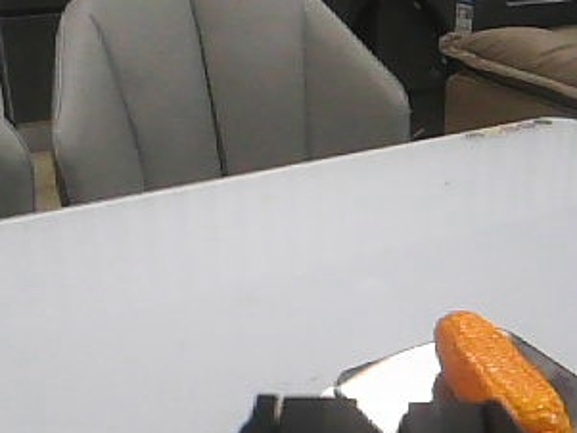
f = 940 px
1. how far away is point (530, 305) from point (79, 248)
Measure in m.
0.395 metres
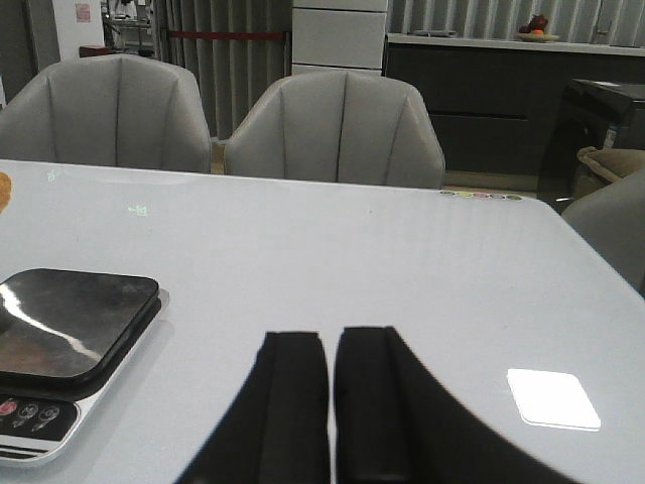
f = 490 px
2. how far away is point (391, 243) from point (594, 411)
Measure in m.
0.320 metres
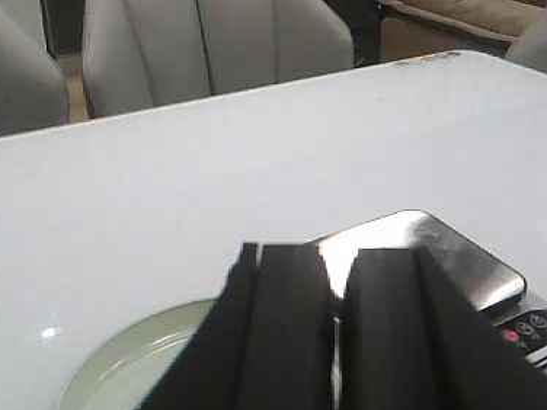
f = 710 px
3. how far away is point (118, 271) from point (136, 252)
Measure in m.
0.030 metres
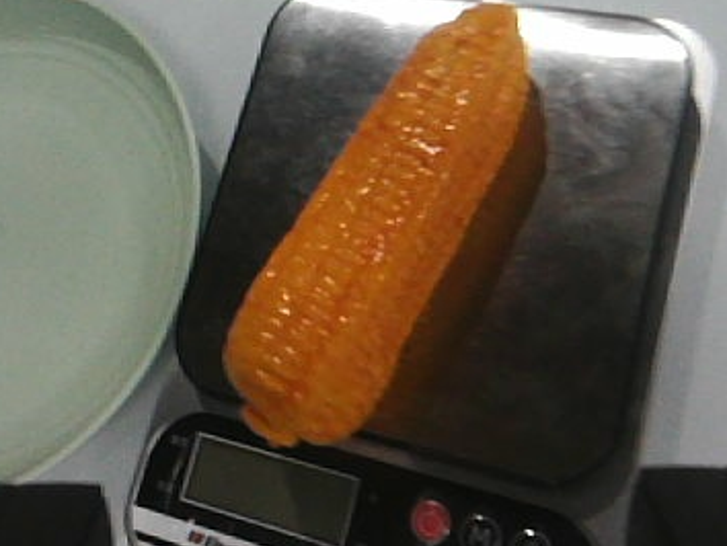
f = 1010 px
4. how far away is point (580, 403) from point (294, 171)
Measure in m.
0.114 metres
